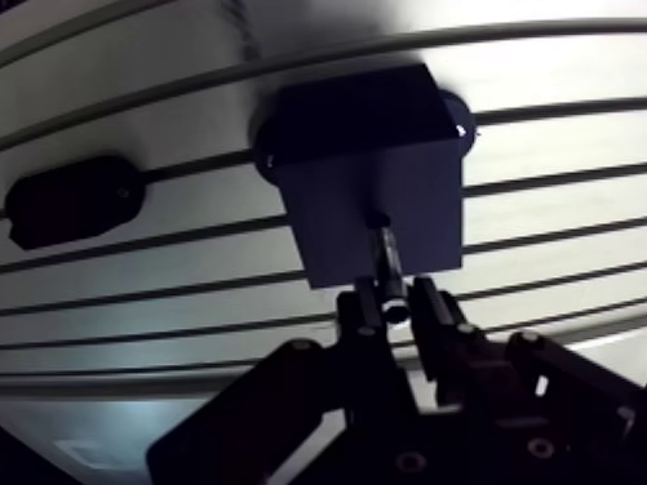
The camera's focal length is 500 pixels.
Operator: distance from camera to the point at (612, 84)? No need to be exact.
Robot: 9 in
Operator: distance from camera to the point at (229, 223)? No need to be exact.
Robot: 12 in
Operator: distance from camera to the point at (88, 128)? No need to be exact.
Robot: 10 in
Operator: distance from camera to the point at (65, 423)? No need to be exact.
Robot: 19 in
